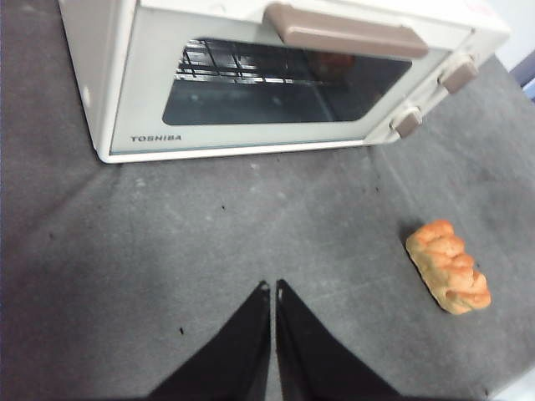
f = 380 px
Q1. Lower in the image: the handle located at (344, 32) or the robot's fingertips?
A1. In the image, the robot's fingertips appear lower than the handle located at (344, 32).

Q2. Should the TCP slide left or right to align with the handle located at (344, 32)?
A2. The answer is right.

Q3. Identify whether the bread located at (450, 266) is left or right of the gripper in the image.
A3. Easy: right.

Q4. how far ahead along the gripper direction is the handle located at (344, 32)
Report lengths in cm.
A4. 14.8 cm along the approach axis.

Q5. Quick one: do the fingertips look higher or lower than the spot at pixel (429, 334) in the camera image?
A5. The fingertips are higher in the camera image.

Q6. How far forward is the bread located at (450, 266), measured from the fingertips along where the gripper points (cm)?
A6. Roughly 24.6 cm ahead of the tips.

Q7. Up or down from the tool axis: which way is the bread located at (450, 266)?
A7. Go down.

